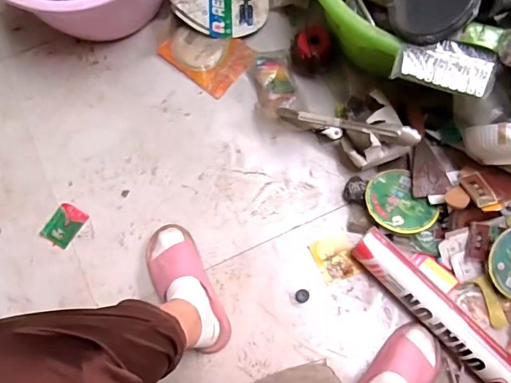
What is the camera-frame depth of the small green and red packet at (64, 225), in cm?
82.4
